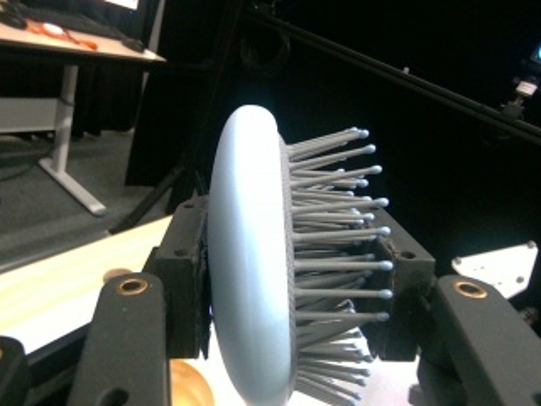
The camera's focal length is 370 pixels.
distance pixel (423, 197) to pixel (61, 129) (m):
1.53
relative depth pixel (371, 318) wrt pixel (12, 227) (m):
-1.28
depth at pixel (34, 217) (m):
1.45
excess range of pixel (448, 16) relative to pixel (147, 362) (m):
1.10
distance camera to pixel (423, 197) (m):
1.28
